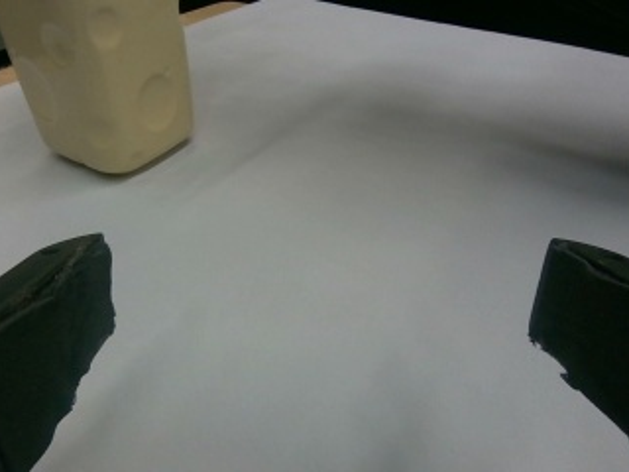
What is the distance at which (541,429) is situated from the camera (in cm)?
16.4

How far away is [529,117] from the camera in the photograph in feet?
1.203

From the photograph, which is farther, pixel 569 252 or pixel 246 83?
pixel 246 83

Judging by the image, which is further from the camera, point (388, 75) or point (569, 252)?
point (388, 75)

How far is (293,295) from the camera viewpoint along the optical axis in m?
0.203

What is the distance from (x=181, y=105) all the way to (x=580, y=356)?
259 millimetres

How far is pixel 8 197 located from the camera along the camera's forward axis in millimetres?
242

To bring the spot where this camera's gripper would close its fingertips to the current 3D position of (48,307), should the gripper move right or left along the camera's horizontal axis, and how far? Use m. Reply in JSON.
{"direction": "left", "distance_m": 0.042}

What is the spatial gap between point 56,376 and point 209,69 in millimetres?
393

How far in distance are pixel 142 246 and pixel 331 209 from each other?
109 millimetres

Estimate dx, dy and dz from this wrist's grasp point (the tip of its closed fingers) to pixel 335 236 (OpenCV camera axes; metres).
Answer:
(0.010, -0.007, 0.122)

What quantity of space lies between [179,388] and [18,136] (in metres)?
0.249

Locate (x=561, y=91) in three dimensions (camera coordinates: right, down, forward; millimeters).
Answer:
(227, -134, 411)

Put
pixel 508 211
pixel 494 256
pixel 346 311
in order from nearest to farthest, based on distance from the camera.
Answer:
pixel 346 311
pixel 494 256
pixel 508 211

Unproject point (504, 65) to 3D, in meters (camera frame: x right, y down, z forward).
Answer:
(0.194, -0.175, 0.454)

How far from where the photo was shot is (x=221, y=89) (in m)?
0.375

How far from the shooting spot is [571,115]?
0.373 m

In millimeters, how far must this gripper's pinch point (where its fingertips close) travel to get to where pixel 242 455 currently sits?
81

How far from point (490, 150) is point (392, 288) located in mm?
165

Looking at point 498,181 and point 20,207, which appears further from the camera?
point 498,181

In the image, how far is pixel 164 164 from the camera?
279 millimetres

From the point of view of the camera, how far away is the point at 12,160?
0.272 m

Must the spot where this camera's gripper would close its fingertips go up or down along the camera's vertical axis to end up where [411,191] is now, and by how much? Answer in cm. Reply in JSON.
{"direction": "up", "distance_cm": 3.5}

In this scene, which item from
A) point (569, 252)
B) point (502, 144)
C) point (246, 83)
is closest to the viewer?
point (569, 252)

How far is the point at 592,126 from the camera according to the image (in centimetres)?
35.9

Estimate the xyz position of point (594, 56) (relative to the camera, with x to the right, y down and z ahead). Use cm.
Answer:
(30.7, -19.9, 49.3)

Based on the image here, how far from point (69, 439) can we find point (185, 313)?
0.214 ft
